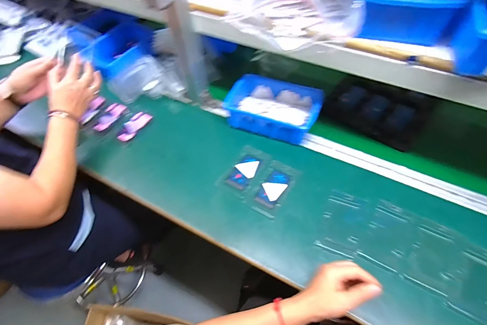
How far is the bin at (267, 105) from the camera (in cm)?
63.4
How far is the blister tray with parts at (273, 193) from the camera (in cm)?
55.9
